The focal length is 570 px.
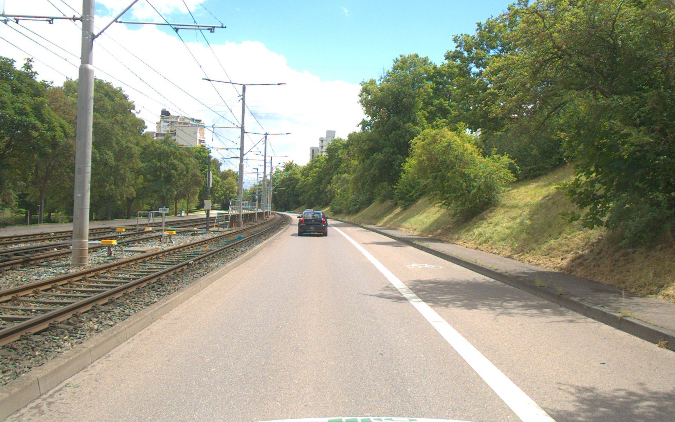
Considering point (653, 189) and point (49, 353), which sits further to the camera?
point (653, 189)

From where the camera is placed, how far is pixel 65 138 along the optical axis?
3189 cm

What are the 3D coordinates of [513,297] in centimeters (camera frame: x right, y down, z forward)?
(308, 156, 1029)

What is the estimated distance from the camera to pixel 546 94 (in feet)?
42.8

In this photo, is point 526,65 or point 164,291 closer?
point 164,291

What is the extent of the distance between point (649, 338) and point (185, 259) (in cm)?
1313

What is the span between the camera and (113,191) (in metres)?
47.5

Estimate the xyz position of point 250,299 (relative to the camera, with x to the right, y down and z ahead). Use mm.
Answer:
(-1571, 1489, 9618)

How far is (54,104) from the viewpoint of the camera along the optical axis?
37.0m

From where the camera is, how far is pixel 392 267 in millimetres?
15702

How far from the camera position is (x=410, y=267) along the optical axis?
1579 cm

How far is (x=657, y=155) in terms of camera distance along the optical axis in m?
12.0

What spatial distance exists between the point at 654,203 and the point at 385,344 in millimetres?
8129

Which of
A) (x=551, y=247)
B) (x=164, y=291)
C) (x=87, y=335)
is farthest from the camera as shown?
(x=551, y=247)

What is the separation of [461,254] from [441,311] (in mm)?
9555

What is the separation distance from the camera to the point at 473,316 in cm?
842

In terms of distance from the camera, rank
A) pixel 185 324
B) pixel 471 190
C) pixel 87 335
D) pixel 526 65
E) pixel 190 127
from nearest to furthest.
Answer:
pixel 87 335, pixel 185 324, pixel 526 65, pixel 471 190, pixel 190 127

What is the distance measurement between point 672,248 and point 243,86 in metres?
38.1

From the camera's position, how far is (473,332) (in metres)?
7.41

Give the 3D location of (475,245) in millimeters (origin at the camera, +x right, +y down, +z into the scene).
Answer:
(5005, 1354, 21421)

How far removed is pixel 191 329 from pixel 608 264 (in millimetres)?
8829

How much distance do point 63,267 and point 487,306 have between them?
397 inches

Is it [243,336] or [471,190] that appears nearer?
[243,336]
